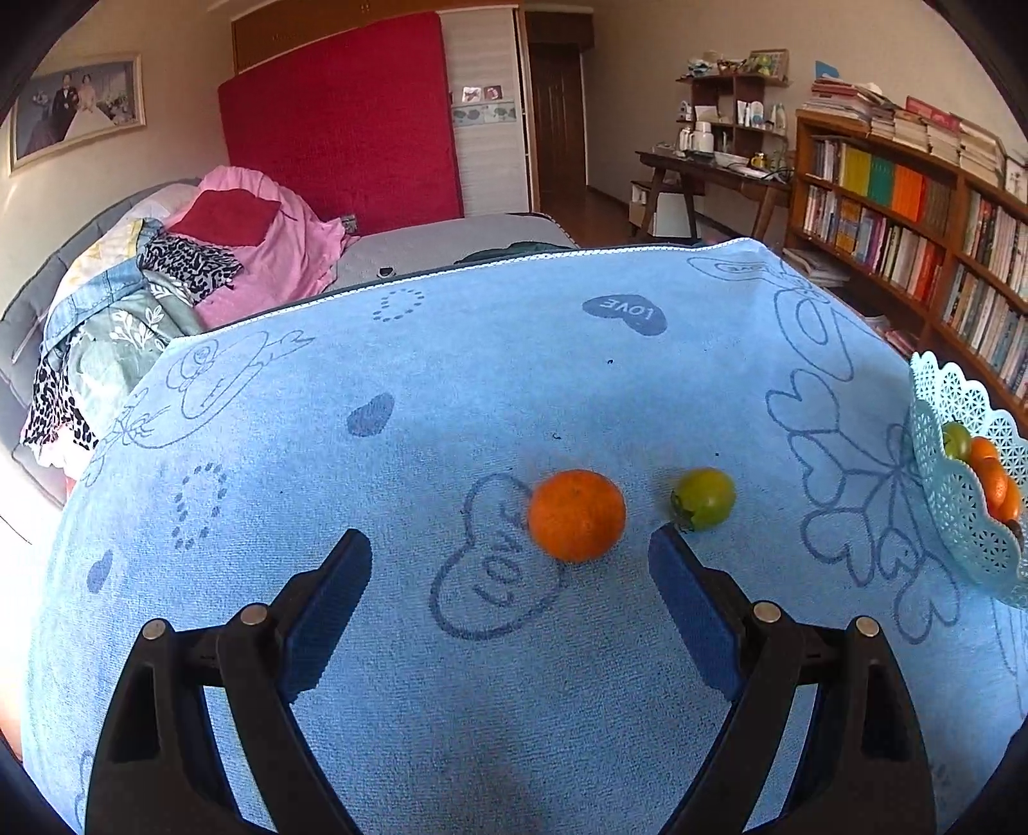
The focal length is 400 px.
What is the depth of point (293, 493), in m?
0.192
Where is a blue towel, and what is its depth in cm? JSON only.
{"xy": [498, 688], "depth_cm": 12.2}
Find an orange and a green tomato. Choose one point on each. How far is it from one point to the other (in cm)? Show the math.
Orange: at (576, 511), depth ≈ 14.6 cm
Green tomato: at (705, 494), depth ≈ 15.4 cm
Difference in the image plane ≈ 5.9 cm
Depth difference = 15.4 - 14.6 = 0.8 cm
Distance = √(difference in the image plane² + depth difference²) = √(5.9² + 0.8²) = 6.0 cm
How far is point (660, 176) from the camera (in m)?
2.077
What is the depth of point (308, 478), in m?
0.200
